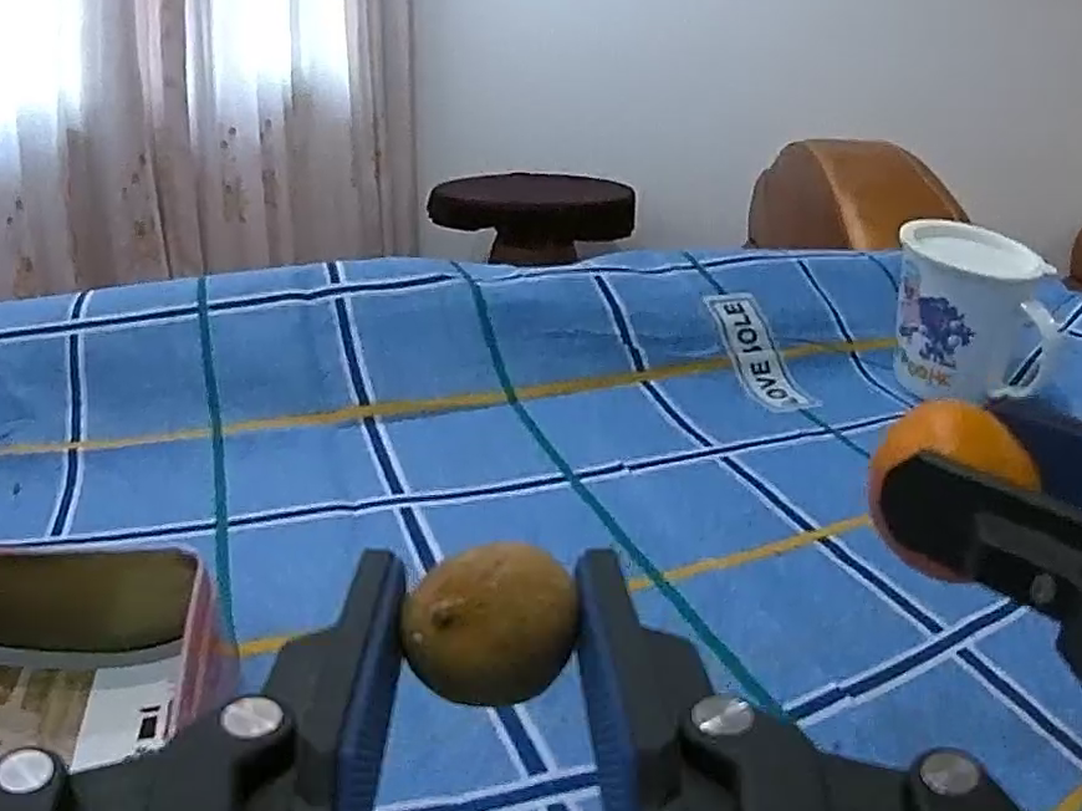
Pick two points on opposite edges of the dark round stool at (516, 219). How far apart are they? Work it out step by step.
Physical size ≈ 58.7 cm
Opposite edges: (428, 219), (636, 219)
Size in pixels = 636 − 428 = 208 px
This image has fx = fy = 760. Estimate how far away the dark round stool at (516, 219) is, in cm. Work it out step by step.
Distance from the camera = focal length × physical size ÷ size in pixels = 760 × 58.7 ÷ 208 = 214.5 cm
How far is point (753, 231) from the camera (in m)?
2.086
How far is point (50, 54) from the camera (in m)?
1.088
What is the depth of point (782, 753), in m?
0.070
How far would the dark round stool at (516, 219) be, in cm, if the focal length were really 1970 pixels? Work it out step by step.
Distance from the camera = focal length × physical size ÷ size in pixels = 1970 × 58.7 ÷ 208 = 556.0 cm
